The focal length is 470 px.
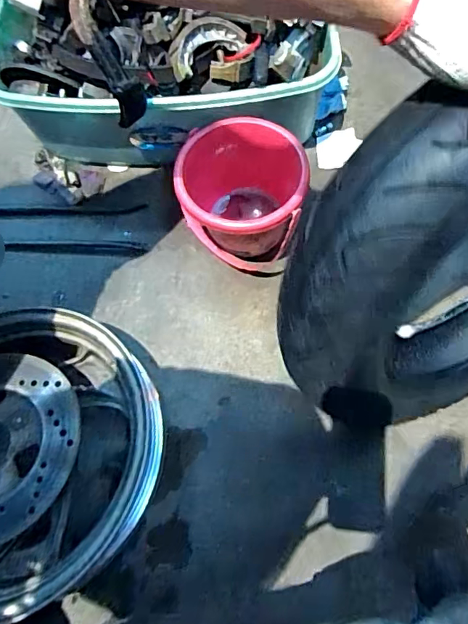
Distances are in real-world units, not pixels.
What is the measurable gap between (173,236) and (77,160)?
0.185 m

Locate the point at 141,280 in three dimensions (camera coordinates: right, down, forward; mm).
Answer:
(-115, -49, 630)

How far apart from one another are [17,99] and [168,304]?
29.6 centimetres

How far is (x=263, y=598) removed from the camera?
52.0cm

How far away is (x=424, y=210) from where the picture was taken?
241 millimetres

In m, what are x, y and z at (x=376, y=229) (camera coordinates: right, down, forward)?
(0.080, -0.048, 0.254)

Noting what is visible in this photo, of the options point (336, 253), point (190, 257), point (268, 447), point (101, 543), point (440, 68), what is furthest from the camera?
point (190, 257)

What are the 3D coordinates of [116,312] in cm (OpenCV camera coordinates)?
(-14.1, -0.9, 61.3)

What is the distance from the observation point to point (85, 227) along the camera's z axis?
2.174 ft

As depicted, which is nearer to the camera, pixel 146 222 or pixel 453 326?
pixel 453 326

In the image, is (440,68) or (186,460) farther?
(186,460)

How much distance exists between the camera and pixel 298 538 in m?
0.531

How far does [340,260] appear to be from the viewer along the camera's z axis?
0.884 feet

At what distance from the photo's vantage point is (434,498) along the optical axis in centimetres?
52.7

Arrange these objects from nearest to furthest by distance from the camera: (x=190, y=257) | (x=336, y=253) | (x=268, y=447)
(x=336, y=253) < (x=268, y=447) < (x=190, y=257)

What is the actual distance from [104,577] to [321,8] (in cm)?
54.1

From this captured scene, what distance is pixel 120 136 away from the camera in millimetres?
592

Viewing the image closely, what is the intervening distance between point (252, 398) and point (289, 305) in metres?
0.278

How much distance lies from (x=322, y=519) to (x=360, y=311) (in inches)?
12.86

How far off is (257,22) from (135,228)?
0.312 m

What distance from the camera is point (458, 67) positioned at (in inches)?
7.91

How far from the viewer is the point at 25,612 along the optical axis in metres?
0.464

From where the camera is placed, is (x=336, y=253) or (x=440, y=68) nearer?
(x=440, y=68)
